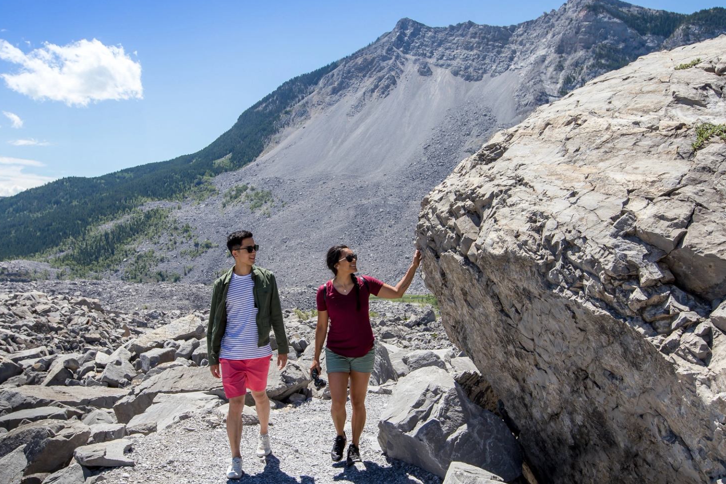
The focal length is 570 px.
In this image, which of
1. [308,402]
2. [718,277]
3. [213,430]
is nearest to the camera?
[718,277]

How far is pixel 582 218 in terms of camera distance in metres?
5.09

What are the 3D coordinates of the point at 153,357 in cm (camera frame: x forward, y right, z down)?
(1365, -509, 281)

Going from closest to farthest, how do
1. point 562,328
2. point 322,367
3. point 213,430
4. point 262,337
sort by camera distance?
1. point 562,328
2. point 262,337
3. point 213,430
4. point 322,367

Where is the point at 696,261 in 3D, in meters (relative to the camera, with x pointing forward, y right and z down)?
(4.35, 2.50, 0.15)

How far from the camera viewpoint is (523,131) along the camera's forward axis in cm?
731

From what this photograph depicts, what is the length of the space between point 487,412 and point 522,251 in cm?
232

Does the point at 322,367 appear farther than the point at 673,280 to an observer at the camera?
Yes

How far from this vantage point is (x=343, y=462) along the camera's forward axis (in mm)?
6727

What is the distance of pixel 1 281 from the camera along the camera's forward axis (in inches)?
2462

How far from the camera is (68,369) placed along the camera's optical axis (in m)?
13.3

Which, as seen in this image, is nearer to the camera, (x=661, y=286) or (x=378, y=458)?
(x=661, y=286)

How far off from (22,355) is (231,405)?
11207mm

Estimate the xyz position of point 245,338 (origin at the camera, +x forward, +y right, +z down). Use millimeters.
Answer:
(6249, -1297, 1064)

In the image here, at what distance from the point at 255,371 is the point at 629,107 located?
5.00 meters

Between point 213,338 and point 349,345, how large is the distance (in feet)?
5.01

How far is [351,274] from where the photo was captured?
21.1 ft

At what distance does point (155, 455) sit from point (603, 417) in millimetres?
5254

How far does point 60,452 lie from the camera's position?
7241 millimetres

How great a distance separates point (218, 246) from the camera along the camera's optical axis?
71.4 metres

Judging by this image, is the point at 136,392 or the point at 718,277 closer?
the point at 718,277

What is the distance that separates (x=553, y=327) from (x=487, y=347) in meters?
1.46

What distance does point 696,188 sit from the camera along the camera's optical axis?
467 centimetres
